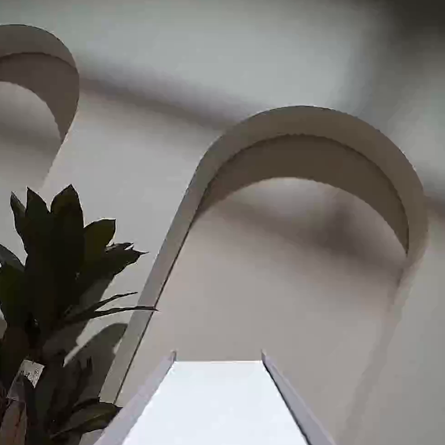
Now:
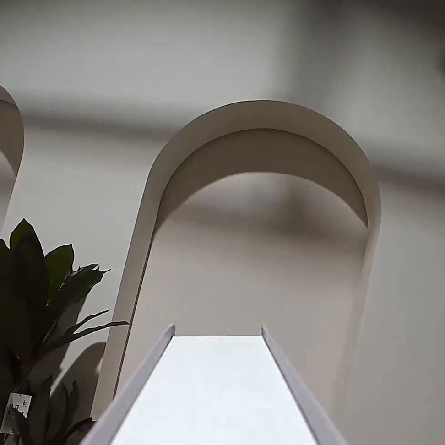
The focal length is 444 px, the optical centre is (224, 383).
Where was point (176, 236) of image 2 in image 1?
[215, 229]
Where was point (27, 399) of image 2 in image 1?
[38, 368]
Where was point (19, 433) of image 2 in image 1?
[25, 401]
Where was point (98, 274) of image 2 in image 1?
[133, 255]
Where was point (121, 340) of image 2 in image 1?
[142, 325]
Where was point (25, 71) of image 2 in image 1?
[91, 34]
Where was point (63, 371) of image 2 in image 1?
[79, 346]
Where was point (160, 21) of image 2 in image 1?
[237, 10]
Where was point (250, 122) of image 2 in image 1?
[309, 129]
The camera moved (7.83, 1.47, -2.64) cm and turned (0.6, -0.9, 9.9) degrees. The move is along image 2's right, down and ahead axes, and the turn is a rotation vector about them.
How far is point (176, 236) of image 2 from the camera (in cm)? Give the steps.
Match in image 1: (215, 229)
Lens distortion: small
Corrected for the turn = (215, 229) rotated by (-0.6, 0.9, -9.9) degrees = (196, 237)
Parallax in x = 196 - 176 = 20 px
Pixels from centre = 196 - 224 = -28 px
Depth = (focal length × move right - pixels from centre × move ahead) / parallax = (444 × 7.83 - (-28) × (-2.64)) / 20 = (3476.52 - 73.92) / 20 = 3402.6 / 20 = 170.1 cm
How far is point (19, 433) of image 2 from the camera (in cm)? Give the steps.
Match in image 1: (25, 401)
Lens distortion: too large to triangulate
Depth ≈ 132.6 cm
